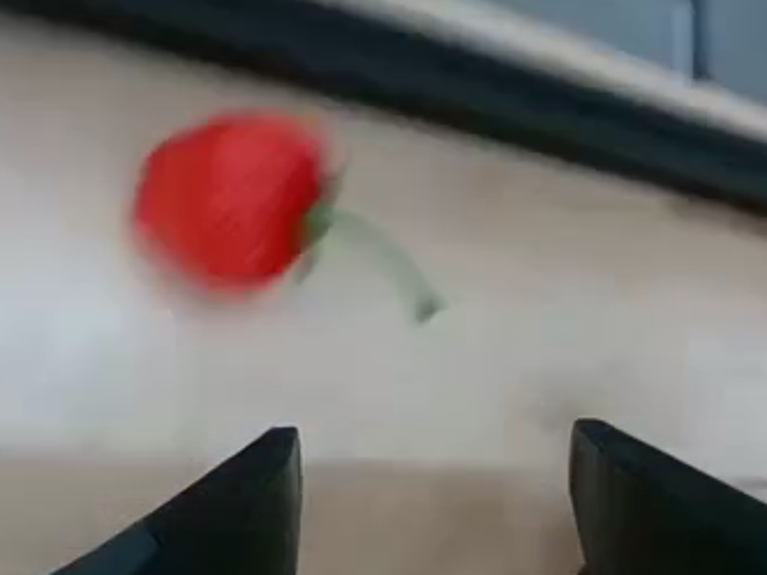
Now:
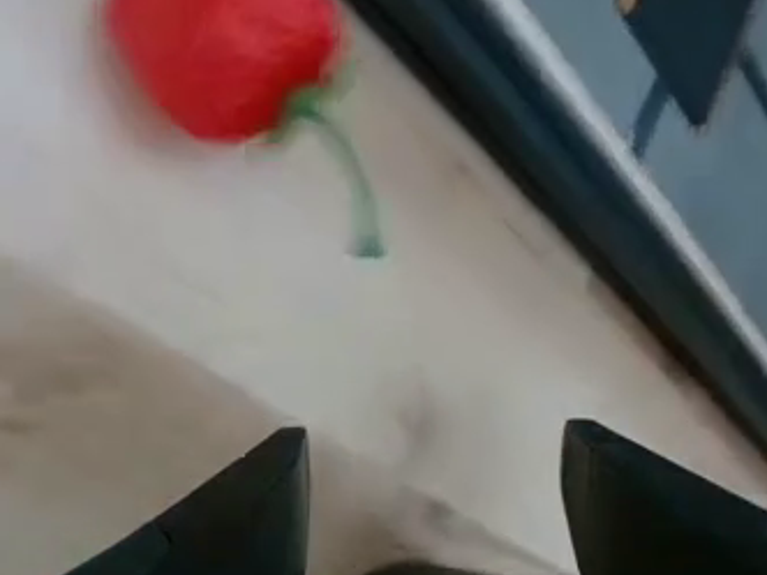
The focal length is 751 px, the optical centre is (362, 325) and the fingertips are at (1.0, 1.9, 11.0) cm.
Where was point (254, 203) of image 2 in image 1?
[317, 311]
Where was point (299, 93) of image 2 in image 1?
[308, 216]
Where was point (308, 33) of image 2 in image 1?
[292, 166]
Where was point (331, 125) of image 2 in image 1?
[350, 219]
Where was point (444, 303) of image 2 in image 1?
[531, 303]
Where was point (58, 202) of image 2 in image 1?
[162, 386]
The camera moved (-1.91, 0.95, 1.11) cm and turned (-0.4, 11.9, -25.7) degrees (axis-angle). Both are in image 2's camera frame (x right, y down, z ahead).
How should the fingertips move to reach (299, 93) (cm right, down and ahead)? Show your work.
Match in image 1: (308, 216)
Lens distortion: small
With the camera's turn undone = (308, 216) rotated by (0.4, -11.9, 25.7) degrees = (208, 159)
Shift in x = 208 - 299 = -91 px
Pixels from centre = 208 - 362 = -154 px
Depth = (focal length * move right - pixels from centre * move ahead) / shift = (751 * (-1.91) - (-154) * 1.11) / (-91) = (-1434.41 - (-170.94)) / (-91) = -1263.47 / (-91) = 13.9 cm
Right of the camera = (x - centre x) * depth / focal length = (299 - 362) * 13.9 / 751 = -1.2 cm
Down from the camera = (y - centre y) * depth / focal length = (93 - 325) * 13.9 / 751 = -4.3 cm
Offset = (right, down, depth) - fingertips = (-1.2, -4.3, 13.9) - (1.0, 1.9, 11.0) = (-2.2, -6.2, 2.9) cm
Between the fingers? no
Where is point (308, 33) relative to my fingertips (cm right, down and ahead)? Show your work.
Match in image 1: (292, 166)
Lens distortion: small
With the camera's turn undone = (292, 166) rotated by (0.4, -11.9, 25.7) degrees = (216, 105)
Shift in x = 216 - 308 = -92 px
Pixels from centre = 216 - 362 = -146 px
Depth = (focal length * move right - pixels from centre * move ahead) / shift = (751 * (-1.91) - (-146) * 1.11) / (-92) = (-1434.41 - (-162.06)) / (-92) = -1272.35 / (-92) = 13.8 cm
Right of the camera = (x - centre x) * depth / focal length = (308 - 362) * 13.8 / 751 = -1.0 cm
Down from the camera = (y - centre y) * depth / focal length = (33 - 325) * 13.8 / 751 = -5.4 cm
Offset = (right, down, depth) - fingertips = (-1.0, -5.4, 13.8) - (1.0, 1.9, 11.0) = (-2.0, -7.3, 2.8) cm
Between the fingers? no
